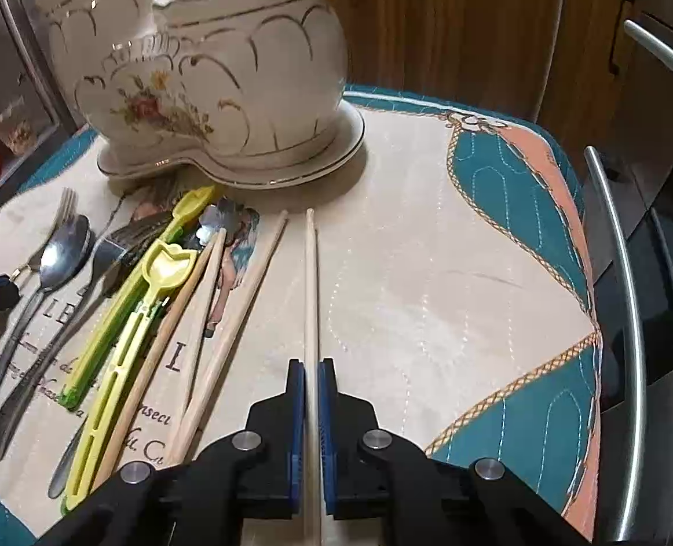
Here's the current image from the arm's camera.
**I'd like the distance from the camera to the holder @ (219,74).**
Approx. 123 millimetres.

**what is distance of the single wooden chopstick @ (310,277) to the camera**
Approx. 154 millimetres.

**farther from camera: the spot at pixel (128,286) or the spot at pixel (182,194)?**
The spot at pixel (182,194).

**i need the depth for the spot at pixel (248,8)**
Approx. 106 millimetres.

**Determine the distance from the holder @ (219,74) to the single wooden chopstick @ (310,277).**
Approx. 95 millimetres.

**What's the straight distance from the spot at pixel (248,8) over to the spot at pixel (182,194)?**
Approx. 125 millimetres.

